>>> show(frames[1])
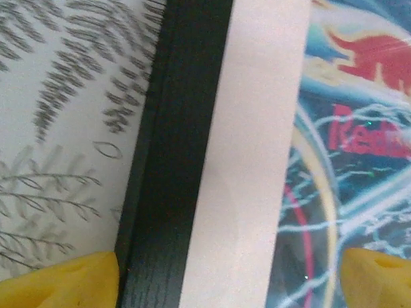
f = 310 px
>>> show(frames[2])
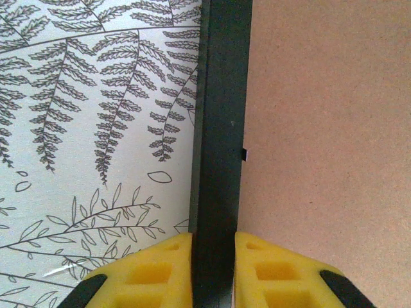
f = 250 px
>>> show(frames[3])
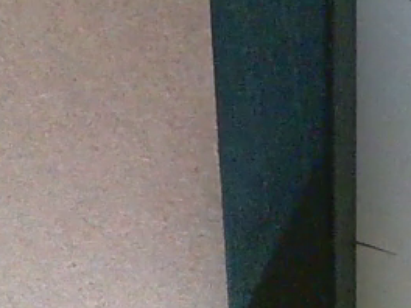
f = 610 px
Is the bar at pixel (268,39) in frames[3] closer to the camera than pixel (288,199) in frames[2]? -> Yes.
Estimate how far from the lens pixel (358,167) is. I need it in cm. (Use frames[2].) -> 12.0
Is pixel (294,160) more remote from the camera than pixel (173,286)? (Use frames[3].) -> No.
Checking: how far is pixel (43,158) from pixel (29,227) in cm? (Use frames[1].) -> 2.1
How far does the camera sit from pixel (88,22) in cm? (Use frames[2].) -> 8.6
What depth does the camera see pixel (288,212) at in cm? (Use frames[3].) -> 8.4
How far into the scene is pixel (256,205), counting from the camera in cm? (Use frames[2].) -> 10.7
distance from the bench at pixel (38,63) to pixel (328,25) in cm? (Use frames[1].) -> 13.7
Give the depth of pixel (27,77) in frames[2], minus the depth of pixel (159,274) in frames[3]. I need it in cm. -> -2.2
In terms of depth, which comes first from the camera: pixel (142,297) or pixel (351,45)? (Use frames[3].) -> pixel (351,45)
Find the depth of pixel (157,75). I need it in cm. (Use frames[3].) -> 9.6
